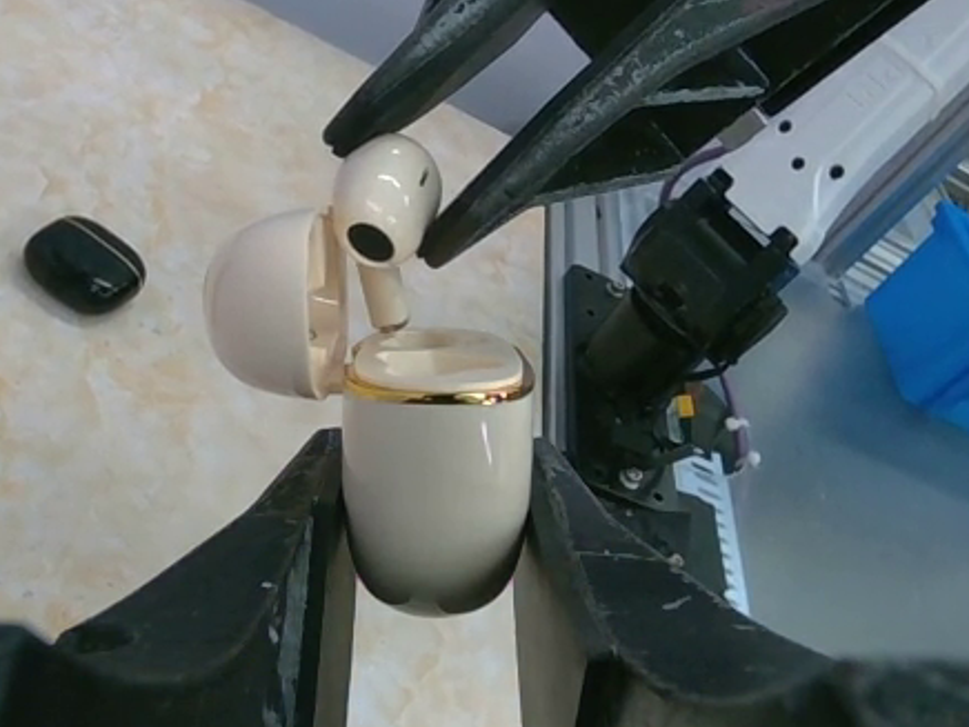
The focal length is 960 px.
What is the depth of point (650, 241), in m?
0.530
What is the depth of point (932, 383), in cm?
77.7
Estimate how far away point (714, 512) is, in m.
0.581
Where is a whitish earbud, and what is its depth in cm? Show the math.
Pixel: (385, 194)
Opposite edges: (362, 285), (403, 135)
Apparent size = √((403 − 362)² + (285 − 135)²) = 156 px
Real size ≈ 2.2 cm
Depth = focal length × real size ÷ apparent size = 960 × 2.2 ÷ 156 = 13.5 cm
